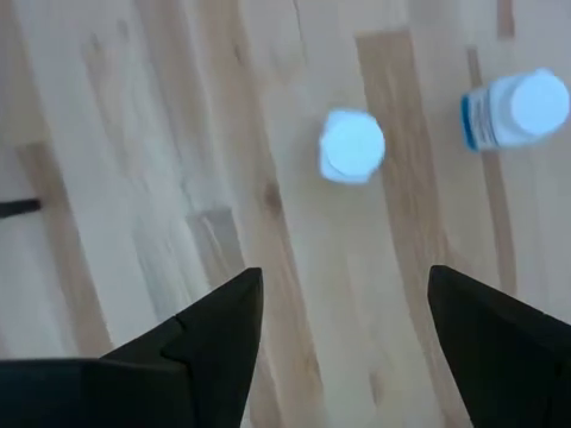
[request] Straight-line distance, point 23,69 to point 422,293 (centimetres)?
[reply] 38.8 cm.
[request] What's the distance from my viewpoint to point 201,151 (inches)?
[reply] 13.0 in.
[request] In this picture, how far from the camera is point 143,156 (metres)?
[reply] 0.331 m.
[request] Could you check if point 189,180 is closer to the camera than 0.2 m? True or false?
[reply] False.
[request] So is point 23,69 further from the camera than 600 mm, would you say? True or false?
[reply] False.
